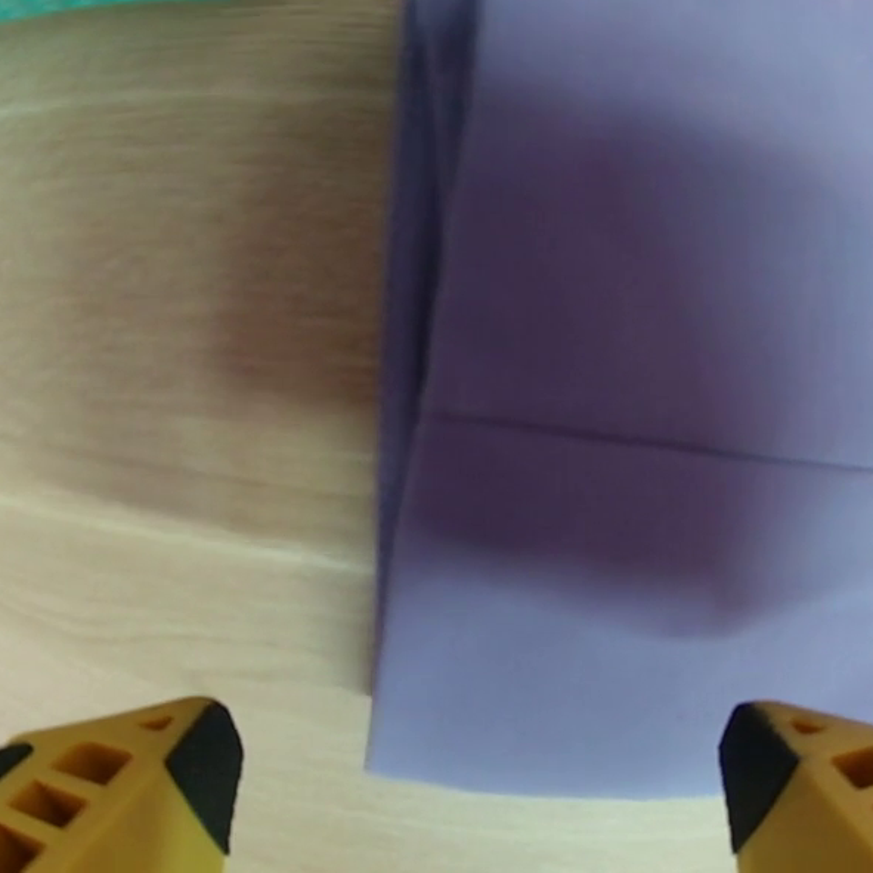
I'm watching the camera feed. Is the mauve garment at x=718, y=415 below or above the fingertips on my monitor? above
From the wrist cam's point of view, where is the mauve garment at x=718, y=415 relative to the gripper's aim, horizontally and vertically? right 0.041 m; up 0.040 m
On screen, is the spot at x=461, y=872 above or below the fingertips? below
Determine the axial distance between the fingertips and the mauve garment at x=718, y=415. 0.036 m
